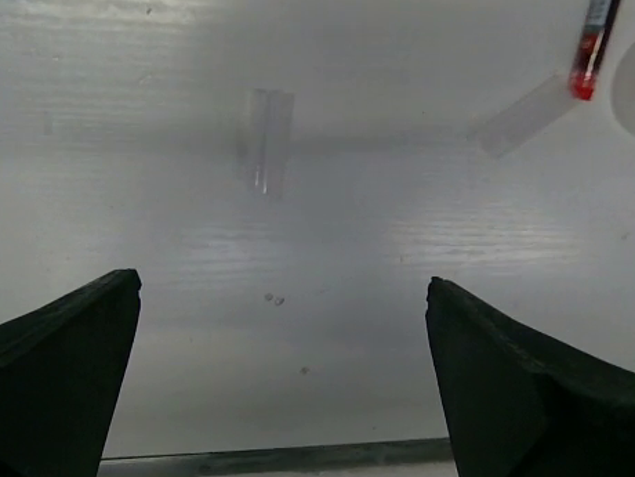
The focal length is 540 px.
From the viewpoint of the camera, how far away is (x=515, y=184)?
0.774 ft

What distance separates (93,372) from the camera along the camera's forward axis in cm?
11.8

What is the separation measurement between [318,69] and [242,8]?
36 millimetres

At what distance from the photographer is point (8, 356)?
86 millimetres

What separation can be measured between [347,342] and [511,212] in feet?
0.31

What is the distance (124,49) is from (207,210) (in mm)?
69

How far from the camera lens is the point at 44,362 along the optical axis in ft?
0.31

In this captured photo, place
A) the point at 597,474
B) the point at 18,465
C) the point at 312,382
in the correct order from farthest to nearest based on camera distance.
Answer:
the point at 312,382
the point at 18,465
the point at 597,474

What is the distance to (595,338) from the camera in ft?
0.89

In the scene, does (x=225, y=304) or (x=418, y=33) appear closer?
(x=418, y=33)

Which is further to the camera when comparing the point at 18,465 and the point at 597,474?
the point at 18,465

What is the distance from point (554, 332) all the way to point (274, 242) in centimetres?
14.6

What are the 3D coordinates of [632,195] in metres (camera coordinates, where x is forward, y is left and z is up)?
(0.246, -0.142, 0.019)

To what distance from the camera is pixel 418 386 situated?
0.27m

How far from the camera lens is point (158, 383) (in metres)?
0.25

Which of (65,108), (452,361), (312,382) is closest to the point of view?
(452,361)

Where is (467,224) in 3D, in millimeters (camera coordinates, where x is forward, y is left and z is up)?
(239, -65, 6)

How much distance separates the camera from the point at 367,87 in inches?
8.34

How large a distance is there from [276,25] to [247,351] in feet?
0.46

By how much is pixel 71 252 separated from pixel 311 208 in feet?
0.33

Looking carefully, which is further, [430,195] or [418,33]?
[430,195]

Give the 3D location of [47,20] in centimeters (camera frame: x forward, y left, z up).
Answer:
(18.7, 9.6, 7.8)

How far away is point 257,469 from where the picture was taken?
0.885 ft
